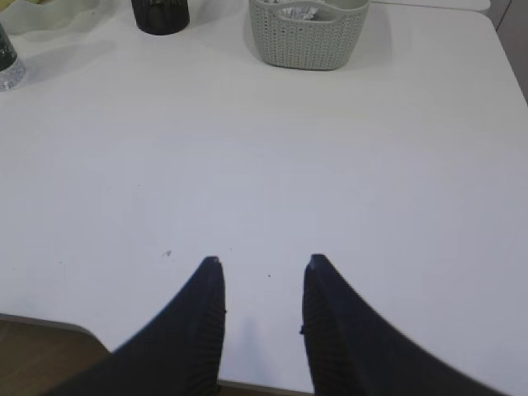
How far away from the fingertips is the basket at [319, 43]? It's 43.5 cm.
